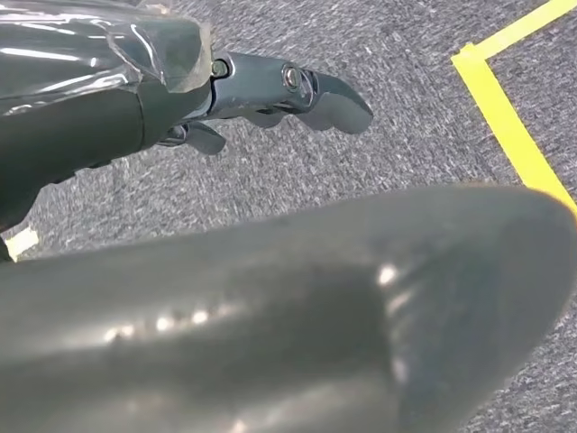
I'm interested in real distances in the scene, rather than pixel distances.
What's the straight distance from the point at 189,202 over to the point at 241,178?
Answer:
83 mm
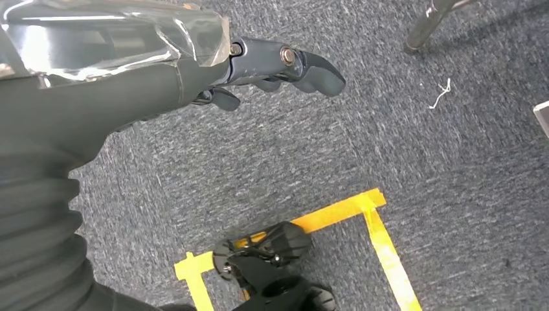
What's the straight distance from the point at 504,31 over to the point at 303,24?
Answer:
354 mm
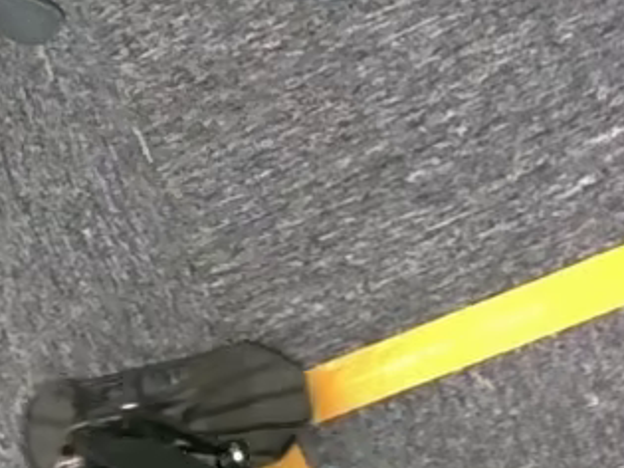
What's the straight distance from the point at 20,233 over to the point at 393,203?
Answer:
234 mm
